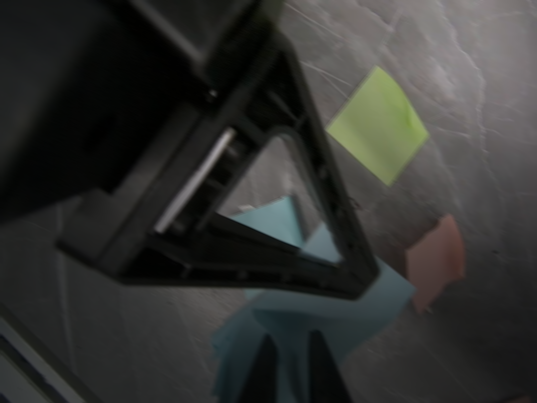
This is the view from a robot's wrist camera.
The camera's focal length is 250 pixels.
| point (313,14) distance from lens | 23.3 centimetres. |
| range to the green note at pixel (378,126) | 22.0 centimetres. |
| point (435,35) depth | 22.4 centimetres. |
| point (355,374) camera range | 20.6 centimetres. |
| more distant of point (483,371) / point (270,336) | Point (483,371). |
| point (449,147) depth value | 21.5 centimetres. |
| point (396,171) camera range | 21.6 centimetres. |
